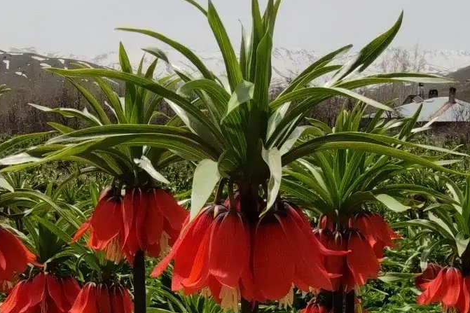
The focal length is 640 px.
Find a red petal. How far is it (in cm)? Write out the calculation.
Pixel: (272, 260)
Opposite edges: (272, 214), (274, 300)
Apparent size = sqrt((274 - 272)^2 + (300 - 214)^2) = 86 px
Real size: about 6.5 cm
Depth = focal length * real size / apparent size = 640 * 6.5 / 86 = 48.4 cm
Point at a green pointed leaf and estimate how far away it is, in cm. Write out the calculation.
Pixel: (203, 185)
Opposite edges: (192, 218), (211, 159)
Apparent size = sqrt((211 - 192)^2 + (218 - 159)^2) = 62 px
Real size: about 4.2 cm
Depth = focal length * real size / apparent size = 640 * 4.2 / 62 = 43.4 cm
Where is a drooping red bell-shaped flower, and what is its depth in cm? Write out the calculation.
Pixel: (246, 255)
Opposite edges: (156, 266), (327, 252)
Apparent size = sqrt((327 - 156)^2 + (266 - 252)^2) = 172 px
Real size: about 13.3 cm
Depth = focal length * real size / apparent size = 640 * 13.3 / 172 = 49.5 cm
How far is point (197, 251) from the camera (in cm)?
51.4
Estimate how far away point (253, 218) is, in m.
0.505
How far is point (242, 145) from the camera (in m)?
0.496
